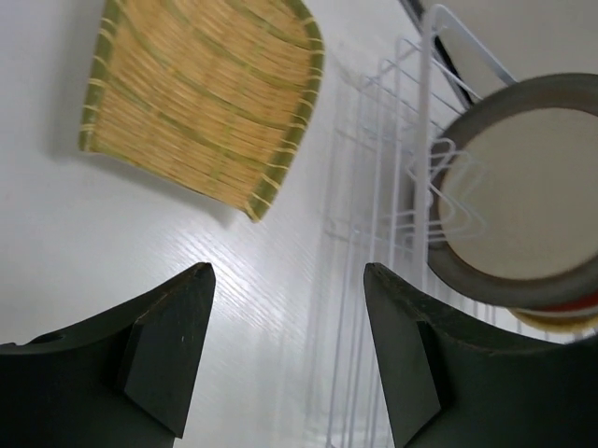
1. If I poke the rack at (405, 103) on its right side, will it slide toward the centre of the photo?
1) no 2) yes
2) yes
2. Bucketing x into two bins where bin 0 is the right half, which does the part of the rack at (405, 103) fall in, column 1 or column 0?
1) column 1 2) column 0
2) column 0
